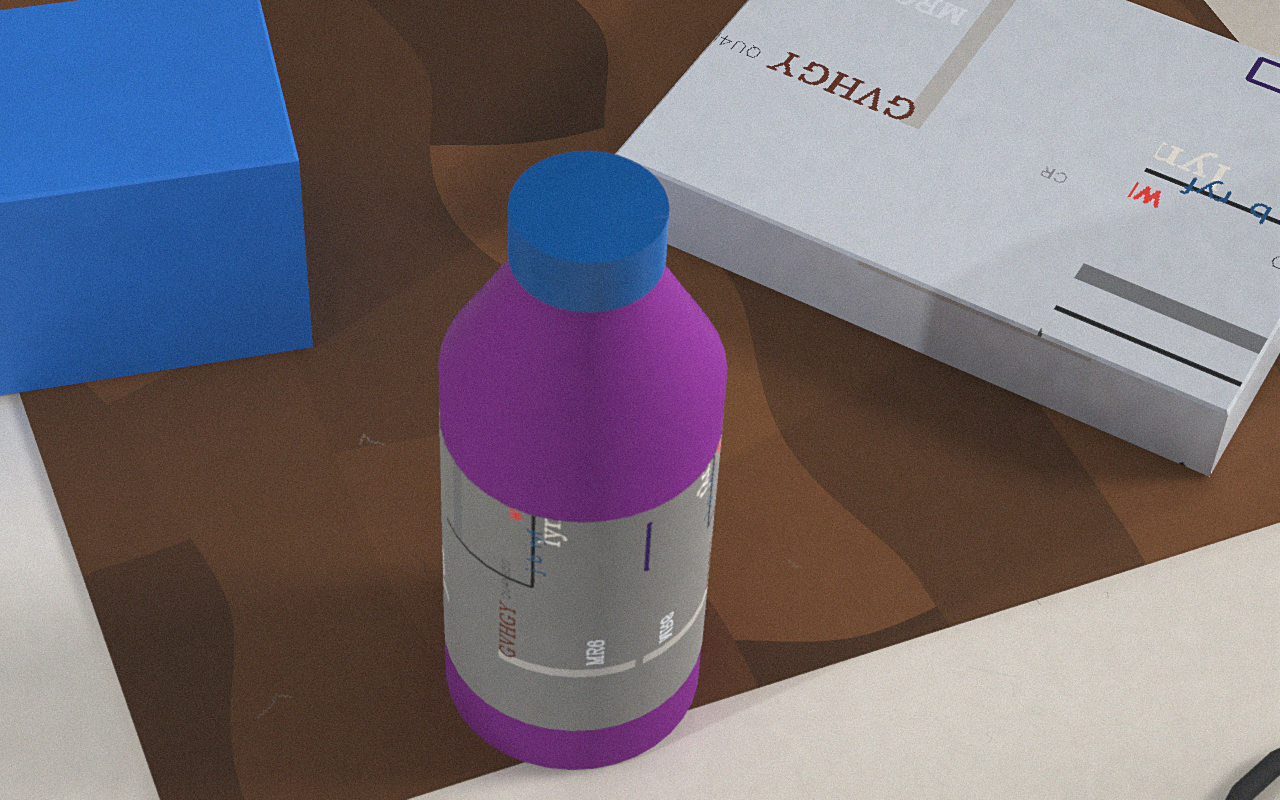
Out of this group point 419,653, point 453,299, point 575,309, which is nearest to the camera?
point 575,309

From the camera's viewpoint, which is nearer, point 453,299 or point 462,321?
point 462,321

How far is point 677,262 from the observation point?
0.69m

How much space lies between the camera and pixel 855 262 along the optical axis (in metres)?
0.67

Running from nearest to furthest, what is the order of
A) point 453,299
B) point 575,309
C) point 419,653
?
point 575,309, point 419,653, point 453,299

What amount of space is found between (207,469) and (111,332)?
4.1 centimetres

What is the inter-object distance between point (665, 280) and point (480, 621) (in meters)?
0.09

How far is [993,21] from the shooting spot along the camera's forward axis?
0.73 meters

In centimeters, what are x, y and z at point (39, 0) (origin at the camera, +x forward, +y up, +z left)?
(75.2, 11.2, 16.8)

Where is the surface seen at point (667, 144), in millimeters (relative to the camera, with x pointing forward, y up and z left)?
(688, 65, -7)

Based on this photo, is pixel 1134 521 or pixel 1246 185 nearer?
pixel 1134 521

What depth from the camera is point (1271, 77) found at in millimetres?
715

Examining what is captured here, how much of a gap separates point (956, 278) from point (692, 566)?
140 millimetres

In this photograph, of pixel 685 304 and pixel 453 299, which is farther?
pixel 453 299

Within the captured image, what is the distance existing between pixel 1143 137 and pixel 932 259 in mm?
75

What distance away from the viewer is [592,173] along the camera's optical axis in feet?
1.66

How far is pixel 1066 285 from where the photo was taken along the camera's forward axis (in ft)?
2.17

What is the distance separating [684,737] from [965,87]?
0.21 metres

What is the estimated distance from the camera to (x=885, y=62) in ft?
2.34

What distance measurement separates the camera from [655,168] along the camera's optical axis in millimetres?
682

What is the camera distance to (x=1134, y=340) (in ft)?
2.13

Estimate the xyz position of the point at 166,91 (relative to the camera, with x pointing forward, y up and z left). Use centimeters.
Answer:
(63.4, 7.3, 11.1)

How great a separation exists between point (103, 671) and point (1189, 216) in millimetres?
290
